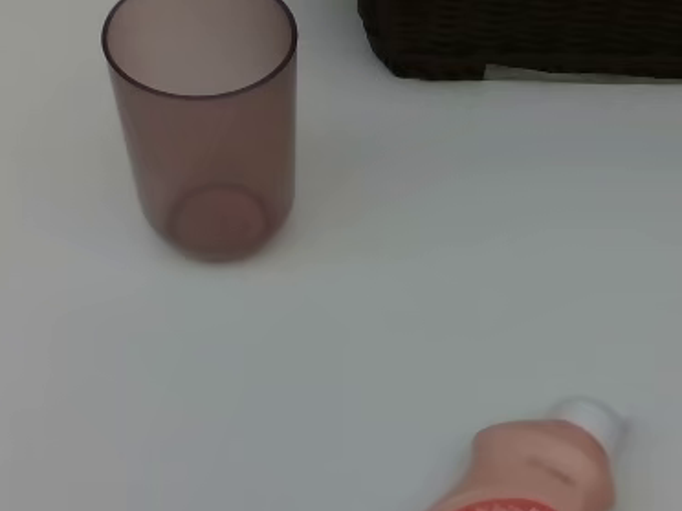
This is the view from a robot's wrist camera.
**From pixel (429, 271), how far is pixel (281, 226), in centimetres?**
6.6 cm

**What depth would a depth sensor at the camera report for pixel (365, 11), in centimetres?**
51.5 cm

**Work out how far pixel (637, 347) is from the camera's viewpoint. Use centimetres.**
44.6 cm

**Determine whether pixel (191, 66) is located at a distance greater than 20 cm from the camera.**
yep

